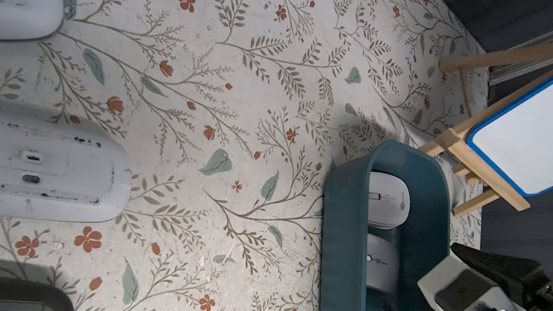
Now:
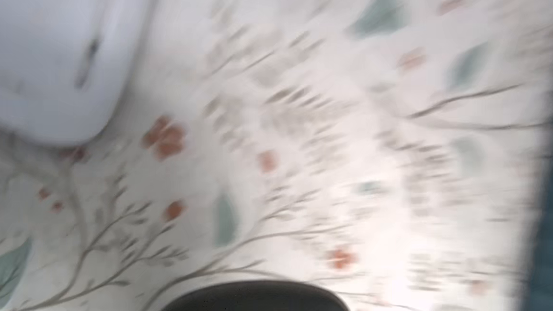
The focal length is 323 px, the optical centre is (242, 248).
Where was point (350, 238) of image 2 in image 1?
[210, 290]
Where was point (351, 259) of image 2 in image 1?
[213, 302]
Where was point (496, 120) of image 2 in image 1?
[290, 214]
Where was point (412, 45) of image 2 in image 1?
[238, 177]
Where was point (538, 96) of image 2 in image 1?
[312, 200]
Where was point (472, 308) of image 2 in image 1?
out of view
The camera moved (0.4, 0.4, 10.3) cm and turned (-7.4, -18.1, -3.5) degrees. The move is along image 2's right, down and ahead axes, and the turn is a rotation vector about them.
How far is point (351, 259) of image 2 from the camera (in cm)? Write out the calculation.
Match in image 1: (213, 302)
Lens distortion: small
With the camera's turn undone = (213, 302) rotated by (7.4, 18.1, 3.5) degrees = (314, 261)
Disparity in x = 314 - 351 = -37 px
Pixels from centre = 314 - 242 = 72 px
Depth = (focal length × move right - pixels from centre × move ahead) / disparity = (323 × 0.4 - 72 × 10.3) / (-37) = (129.2 - 741.6) / (-37) = -612.4 / (-37) = 16.6 cm
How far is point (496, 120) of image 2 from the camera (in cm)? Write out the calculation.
Match in image 1: (290, 214)
Lens distortion: small, but non-square pixels can throw off triangulation
Estimated depth ≈ 18.8 cm
